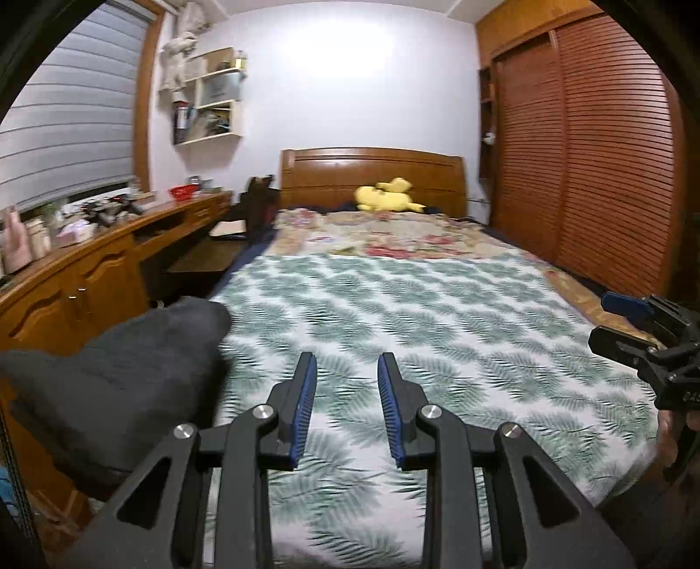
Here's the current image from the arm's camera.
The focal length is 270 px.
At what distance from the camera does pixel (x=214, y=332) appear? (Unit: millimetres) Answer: Around 386mm
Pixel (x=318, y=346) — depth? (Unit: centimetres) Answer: Around 56.6cm
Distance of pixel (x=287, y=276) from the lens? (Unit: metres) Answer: Around 0.919m
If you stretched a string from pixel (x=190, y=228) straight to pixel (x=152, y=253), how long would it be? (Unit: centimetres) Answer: Around 41.6cm
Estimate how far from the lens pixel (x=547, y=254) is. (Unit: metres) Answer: Around 1.145m
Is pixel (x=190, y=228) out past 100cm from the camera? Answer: Yep
